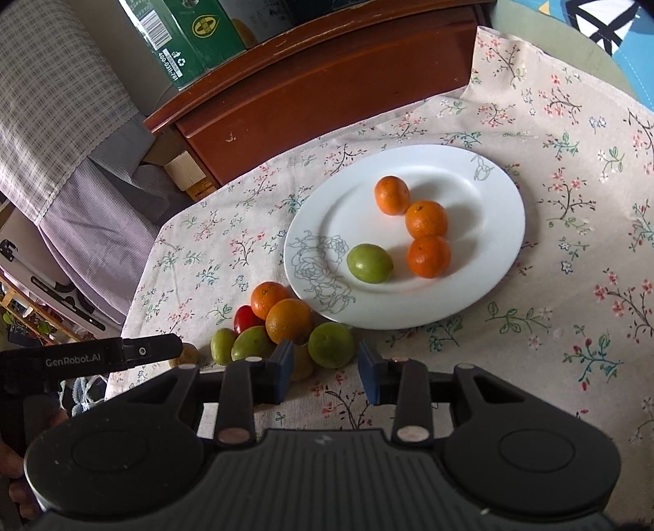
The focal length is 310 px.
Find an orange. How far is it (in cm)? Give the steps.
Location: (391, 192)
Opposite edges: (392, 176), (392, 215)
Size in the image = 215 − 176 = 39 px
Actual size ≈ 3.2 cm
Depth = focal length × actual size / size in the image = 310 × 3.2 / 39 = 25.4 cm
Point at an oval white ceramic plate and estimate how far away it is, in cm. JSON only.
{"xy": [339, 216], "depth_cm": 28.2}
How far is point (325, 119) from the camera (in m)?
0.370
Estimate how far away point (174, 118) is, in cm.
33.5
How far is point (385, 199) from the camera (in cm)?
23.9
